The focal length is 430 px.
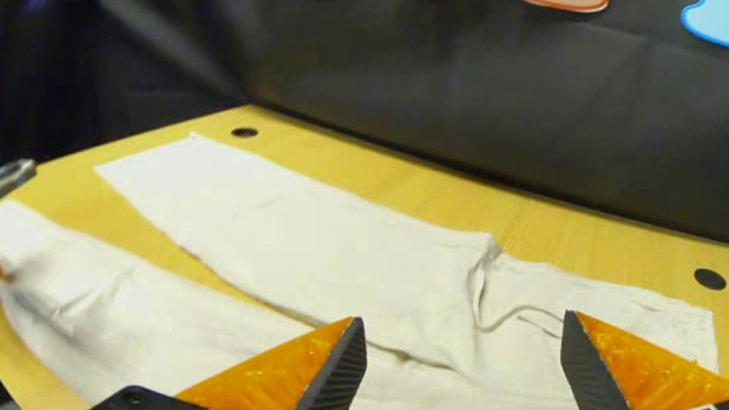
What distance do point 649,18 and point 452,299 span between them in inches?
18.93

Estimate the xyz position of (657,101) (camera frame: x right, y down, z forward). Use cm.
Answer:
(40.6, -15.6, 45.9)

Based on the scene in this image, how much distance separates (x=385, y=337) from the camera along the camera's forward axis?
0.357 meters

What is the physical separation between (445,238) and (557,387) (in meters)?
0.247

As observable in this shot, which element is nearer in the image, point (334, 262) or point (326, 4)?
point (334, 262)

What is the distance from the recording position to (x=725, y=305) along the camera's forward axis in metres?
0.362

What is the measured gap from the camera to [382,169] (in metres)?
0.669

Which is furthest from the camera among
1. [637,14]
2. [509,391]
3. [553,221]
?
[553,221]

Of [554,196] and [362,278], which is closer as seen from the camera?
[362,278]

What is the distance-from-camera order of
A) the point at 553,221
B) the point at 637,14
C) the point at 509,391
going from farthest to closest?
the point at 553,221 > the point at 637,14 > the point at 509,391

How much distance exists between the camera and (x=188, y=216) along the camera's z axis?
1.623ft

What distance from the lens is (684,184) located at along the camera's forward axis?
19.59 inches

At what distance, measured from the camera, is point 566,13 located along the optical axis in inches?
17.94

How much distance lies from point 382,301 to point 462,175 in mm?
345

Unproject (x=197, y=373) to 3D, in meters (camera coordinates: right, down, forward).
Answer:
(-0.147, 0.161, 0.306)

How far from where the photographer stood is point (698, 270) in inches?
17.10

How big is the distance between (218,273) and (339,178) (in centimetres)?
27.7

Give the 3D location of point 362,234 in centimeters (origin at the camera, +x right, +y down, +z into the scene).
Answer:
(-0.3, 4.0, 50.5)

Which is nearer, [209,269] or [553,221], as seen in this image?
[209,269]

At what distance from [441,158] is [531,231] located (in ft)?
0.731

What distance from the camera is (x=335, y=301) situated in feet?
1.315

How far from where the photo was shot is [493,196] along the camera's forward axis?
62.0 centimetres

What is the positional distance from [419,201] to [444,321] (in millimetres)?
246
